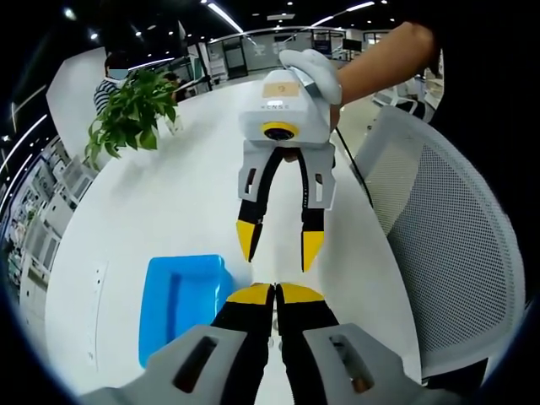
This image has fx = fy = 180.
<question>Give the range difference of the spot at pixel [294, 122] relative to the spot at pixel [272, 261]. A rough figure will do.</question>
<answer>approx. -13 centimetres</answer>
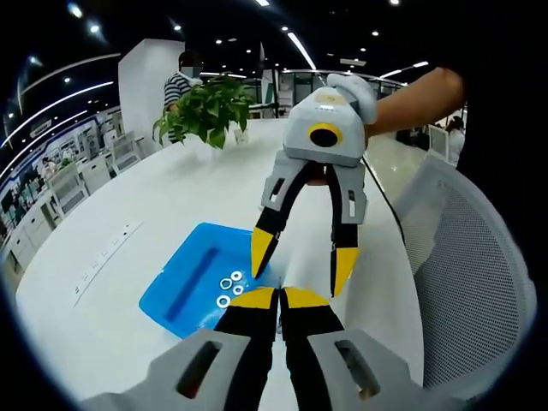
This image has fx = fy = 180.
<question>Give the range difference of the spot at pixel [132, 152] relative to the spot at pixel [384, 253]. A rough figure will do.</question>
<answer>approx. 163 centimetres</answer>
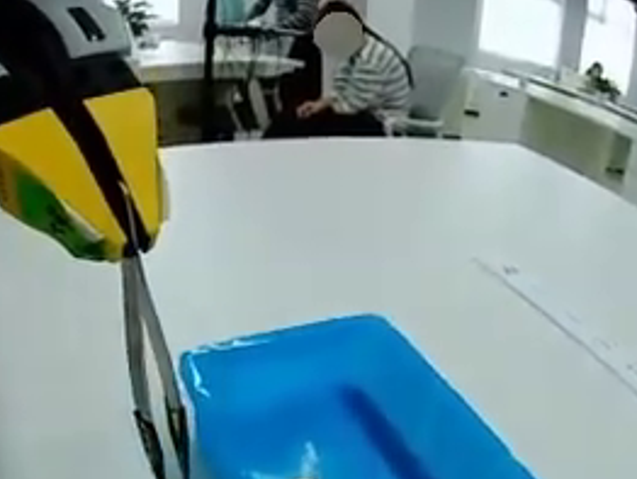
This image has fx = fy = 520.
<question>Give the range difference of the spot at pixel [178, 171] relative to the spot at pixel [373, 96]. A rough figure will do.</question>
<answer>approx. -149 centimetres</answer>
